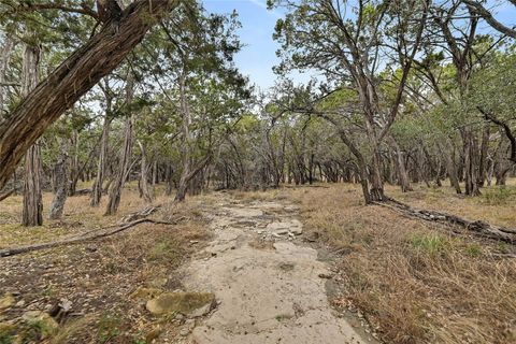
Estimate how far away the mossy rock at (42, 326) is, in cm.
232.6
